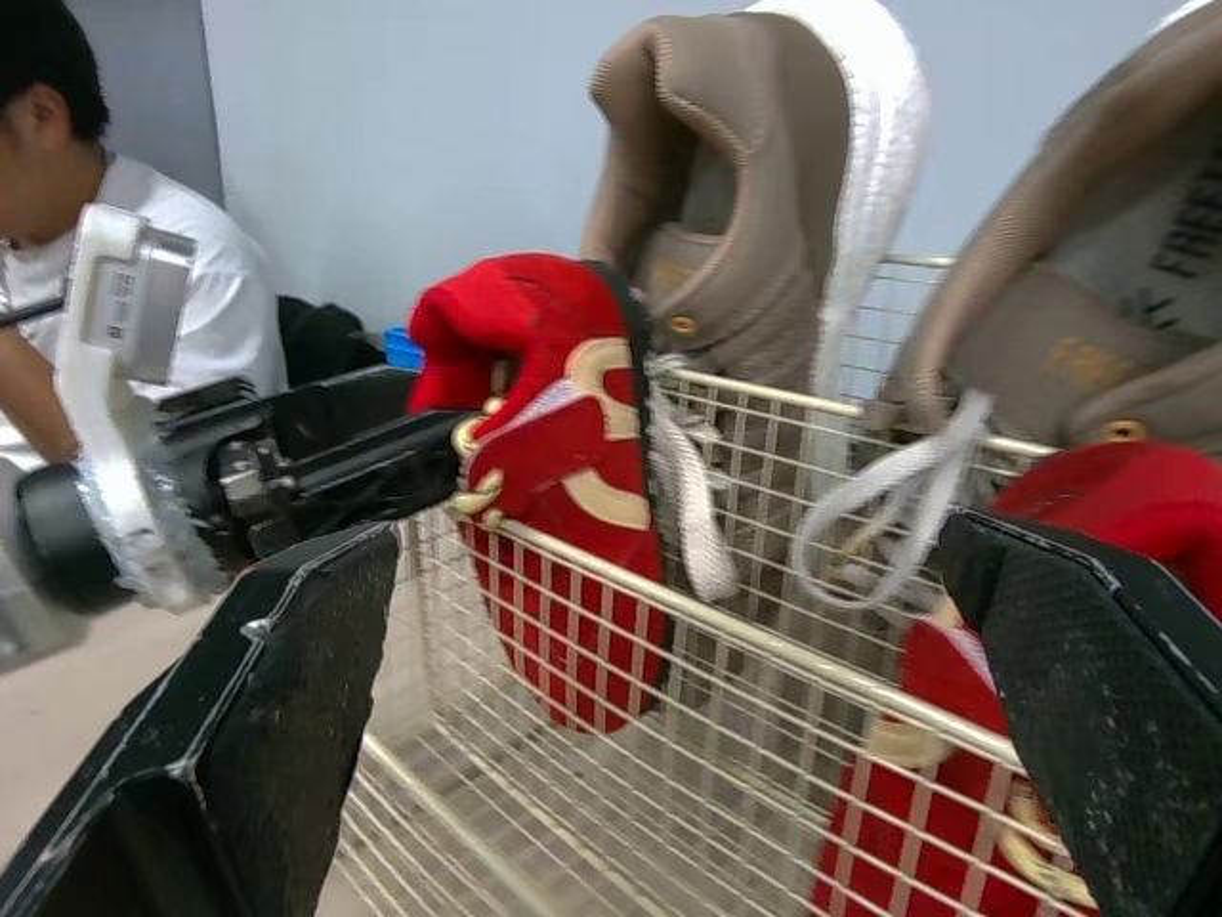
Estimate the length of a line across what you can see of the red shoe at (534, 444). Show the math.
Real size ≈ 15.5 cm
Edges: (521, 257), (555, 722)
Size in pixels = √((555 − 521)² + (722 − 257)²) = 466 px
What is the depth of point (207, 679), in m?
0.06
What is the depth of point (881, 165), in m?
0.25
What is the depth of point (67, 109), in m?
0.84
